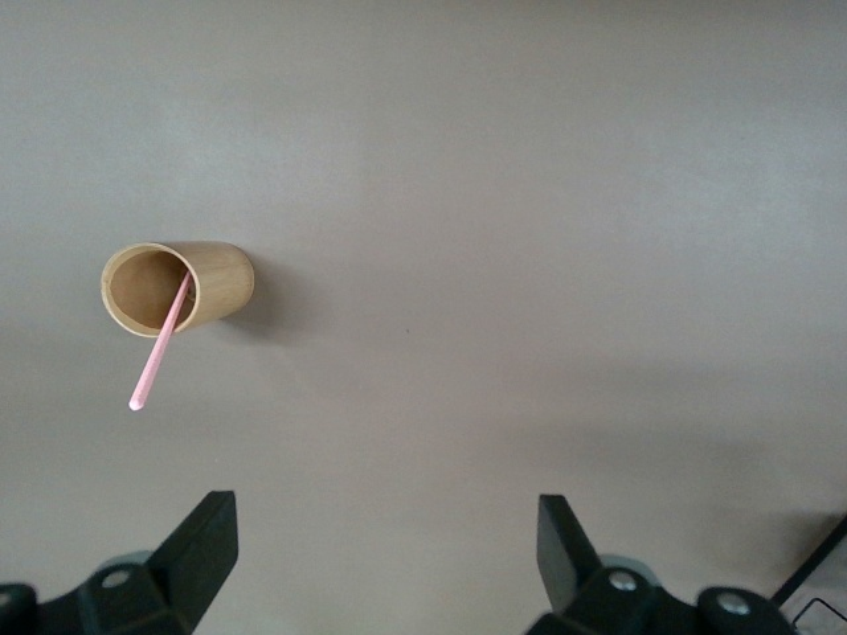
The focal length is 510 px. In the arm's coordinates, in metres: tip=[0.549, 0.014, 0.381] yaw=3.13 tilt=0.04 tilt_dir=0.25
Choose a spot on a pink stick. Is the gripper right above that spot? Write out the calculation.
Pink stick: at (146, 382)
Where the gripper would land: (427, 329)
Offset right in the picture ~ -0.197 m
Offset up in the picture ~ -0.008 m
Picture right, in the arm's axes = (cos(yaw), sin(yaw)) = (cos(3.13), sin(3.13)) = (-1.000, 0.012)
Picture up, in the arm's axes = (-sin(yaw), cos(yaw)) = (-0.012, -1.000)
Move = offset right * picture right + offset up * picture up = -0.197 * (-1.000, 0.012) + (-0.008) * (-0.012, -1.000) = (0.197, 0.006) m
Target = tip + move = (0.549, 0.014) + (0.197, 0.006) = (0.746, 0.020) m
Distance to move = sqrt(0.197**2 + 0.006**2) = 0.197 m
Lined up (within 0.02 m)? 0.197 >= 0.02, so no
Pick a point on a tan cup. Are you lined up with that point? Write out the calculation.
Tan cup: at (142, 277)
Where the gripper would land: (427, 329)
Offset right in the picture ~ -0.258 m
Offset up in the picture ~ 0.063 m
Picture right, in the arm's axes = (cos(yaw), sin(yaw)) = (cos(3.13), sin(3.13)) = (-1.000, 0.012)
Picture up, in the arm's axes = (-sin(yaw), cos(yaw)) = (-0.012, -1.000)
Move = offset right * picture right + offset up * picture up = -0.258 * (-1.000, 0.012) + 0.063 * (-0.012, -1.000) = (0.257, -0.066) m
Target = tip + move = (0.549, 0.014) + (0.257, -0.066) = (0.806, -0.052) m
Distance to move = sqrt(0.257**2 + (-0.066)**2) = 0.265 m
Lined up (within 0.02 m)? 0.265 >= 0.02, so no
